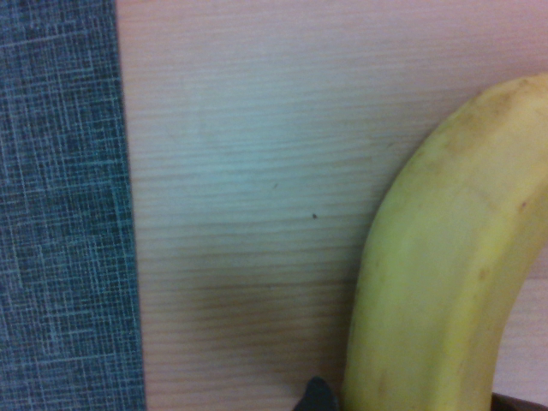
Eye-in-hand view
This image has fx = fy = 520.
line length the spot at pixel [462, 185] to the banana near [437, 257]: 15 millimetres
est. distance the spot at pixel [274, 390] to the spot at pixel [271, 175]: 55 millimetres
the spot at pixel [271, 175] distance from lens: 127 millimetres
